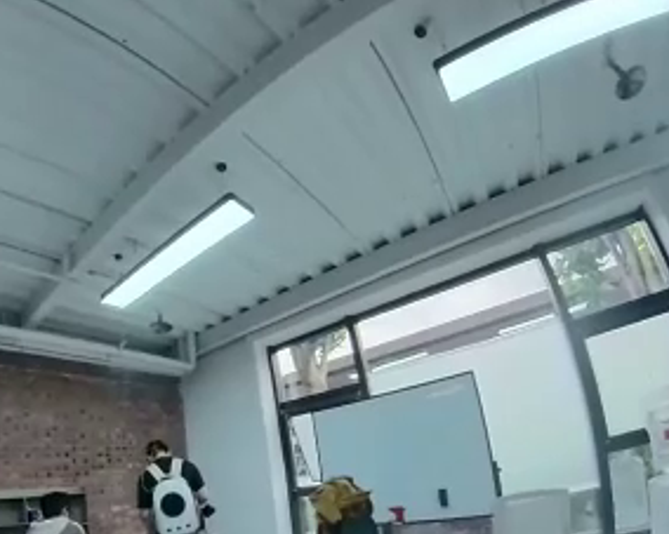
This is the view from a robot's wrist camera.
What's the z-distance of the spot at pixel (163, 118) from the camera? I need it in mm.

Approximately 1565 millimetres.

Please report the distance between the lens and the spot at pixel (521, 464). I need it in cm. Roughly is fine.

Approximately 240 centimetres.

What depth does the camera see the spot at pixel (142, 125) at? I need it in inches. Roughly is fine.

Roughly 61 inches from the viewpoint.

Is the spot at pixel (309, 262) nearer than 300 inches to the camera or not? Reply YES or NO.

YES

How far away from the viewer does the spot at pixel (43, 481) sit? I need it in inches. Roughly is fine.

Maybe 70 inches.

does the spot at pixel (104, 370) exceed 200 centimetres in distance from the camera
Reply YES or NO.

YES

